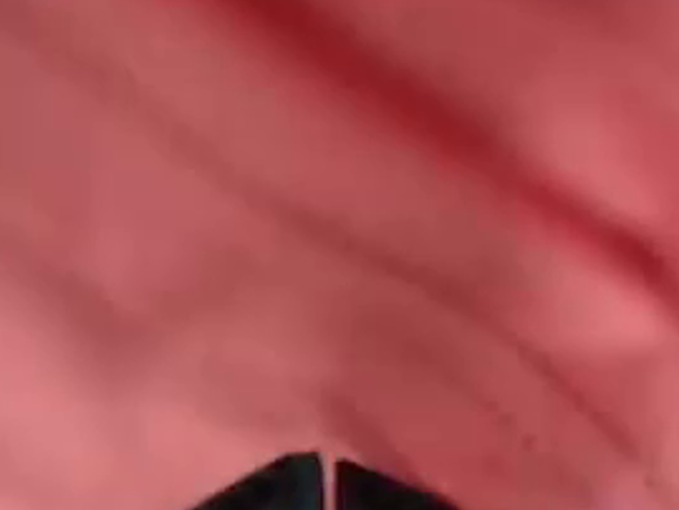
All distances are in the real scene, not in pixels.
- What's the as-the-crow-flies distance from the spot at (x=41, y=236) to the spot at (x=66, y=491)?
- 1.4 in
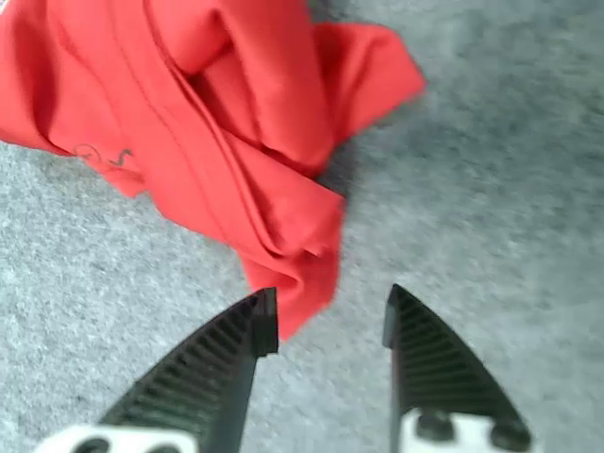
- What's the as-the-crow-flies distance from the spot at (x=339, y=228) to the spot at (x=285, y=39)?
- 3.6 in
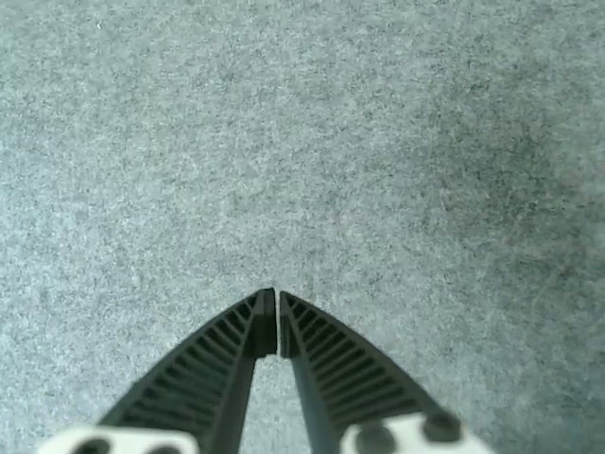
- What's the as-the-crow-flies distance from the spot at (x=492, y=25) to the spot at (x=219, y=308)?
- 10.8 in
